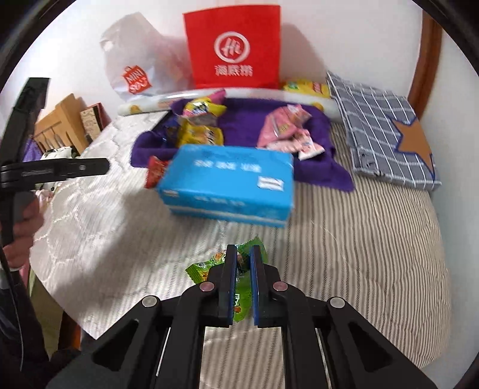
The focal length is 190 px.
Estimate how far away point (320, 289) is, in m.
0.182
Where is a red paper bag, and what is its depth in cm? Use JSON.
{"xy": [245, 56], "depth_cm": 33.2}
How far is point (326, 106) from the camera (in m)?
0.349
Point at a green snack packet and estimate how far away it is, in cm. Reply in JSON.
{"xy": [197, 272], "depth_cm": 16.2}
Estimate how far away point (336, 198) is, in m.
0.252
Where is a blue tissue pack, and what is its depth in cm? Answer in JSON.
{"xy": [225, 182], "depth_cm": 19.7}
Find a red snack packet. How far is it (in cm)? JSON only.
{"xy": [157, 168], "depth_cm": 26.8}
